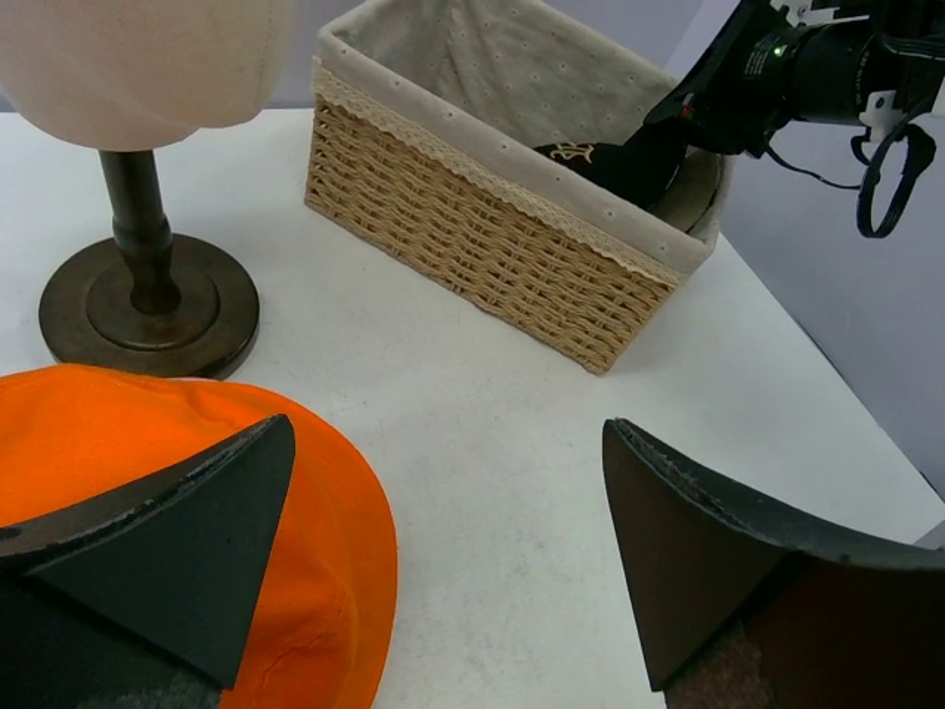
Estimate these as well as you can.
From the end effector fingertips to the orange hat at (83, 432) it is 11.0 cm.
